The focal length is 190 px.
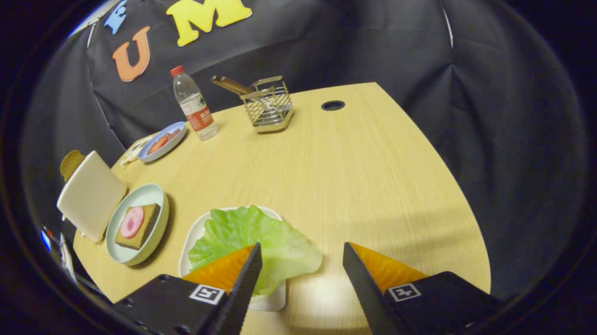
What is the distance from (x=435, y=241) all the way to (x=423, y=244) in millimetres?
16

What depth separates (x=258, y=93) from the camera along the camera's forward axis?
0.330 m

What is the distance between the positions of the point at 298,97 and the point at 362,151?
1.144 ft

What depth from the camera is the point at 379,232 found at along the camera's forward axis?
17.9 centimetres

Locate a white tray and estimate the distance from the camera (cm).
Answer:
(195,235), 21.9 cm

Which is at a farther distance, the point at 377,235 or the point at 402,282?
the point at 377,235

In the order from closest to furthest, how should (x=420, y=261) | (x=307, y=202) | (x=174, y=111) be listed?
(x=420, y=261) < (x=307, y=202) < (x=174, y=111)

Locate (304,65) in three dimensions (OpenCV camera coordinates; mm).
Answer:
(20, -428, 597)

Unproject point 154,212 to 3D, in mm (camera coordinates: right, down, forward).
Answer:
(-261, 97, 259)

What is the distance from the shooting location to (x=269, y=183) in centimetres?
28.2

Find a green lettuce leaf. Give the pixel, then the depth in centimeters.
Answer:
(252,237), 18.8 centimeters

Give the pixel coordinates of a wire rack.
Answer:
[269, 106]

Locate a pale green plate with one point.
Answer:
(121, 246)

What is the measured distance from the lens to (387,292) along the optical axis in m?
0.065

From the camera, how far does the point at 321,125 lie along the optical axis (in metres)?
0.380

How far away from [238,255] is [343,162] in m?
0.210

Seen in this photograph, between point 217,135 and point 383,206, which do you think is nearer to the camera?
point 383,206

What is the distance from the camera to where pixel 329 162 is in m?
0.286

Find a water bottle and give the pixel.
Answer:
(193, 103)

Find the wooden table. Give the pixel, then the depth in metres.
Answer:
(345, 176), 0.255 metres

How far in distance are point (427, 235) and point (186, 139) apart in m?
0.642

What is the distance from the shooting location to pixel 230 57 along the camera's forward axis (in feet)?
1.904

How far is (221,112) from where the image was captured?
62.3 cm
